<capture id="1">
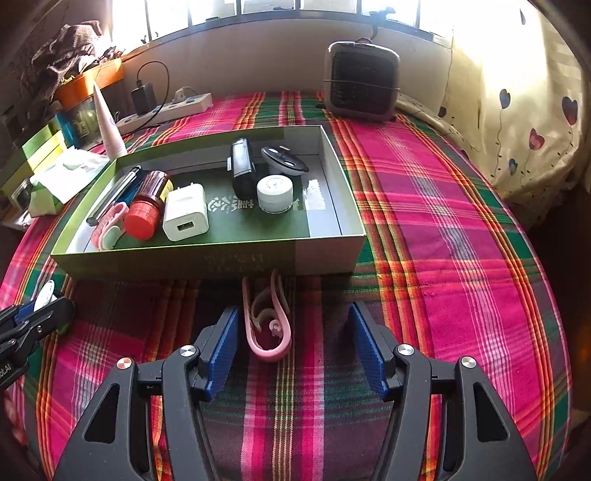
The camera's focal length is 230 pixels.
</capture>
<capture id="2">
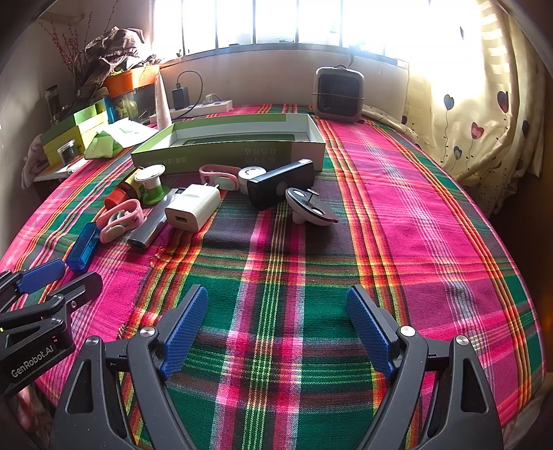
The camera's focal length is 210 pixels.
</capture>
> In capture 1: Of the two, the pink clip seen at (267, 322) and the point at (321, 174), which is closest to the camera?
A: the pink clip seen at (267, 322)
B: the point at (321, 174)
A
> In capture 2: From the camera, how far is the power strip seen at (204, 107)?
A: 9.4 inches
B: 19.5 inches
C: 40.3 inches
B
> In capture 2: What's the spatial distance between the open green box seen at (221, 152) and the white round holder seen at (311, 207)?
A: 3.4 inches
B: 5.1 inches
B
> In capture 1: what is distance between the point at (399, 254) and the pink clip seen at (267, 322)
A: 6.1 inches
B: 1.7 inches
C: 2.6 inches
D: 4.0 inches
D
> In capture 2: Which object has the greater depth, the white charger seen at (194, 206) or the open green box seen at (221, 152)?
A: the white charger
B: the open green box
B
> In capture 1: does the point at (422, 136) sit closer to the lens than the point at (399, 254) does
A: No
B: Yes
A
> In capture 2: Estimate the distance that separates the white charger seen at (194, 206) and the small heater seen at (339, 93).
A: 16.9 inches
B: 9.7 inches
A
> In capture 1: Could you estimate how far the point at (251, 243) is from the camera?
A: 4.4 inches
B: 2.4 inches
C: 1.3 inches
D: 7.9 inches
A
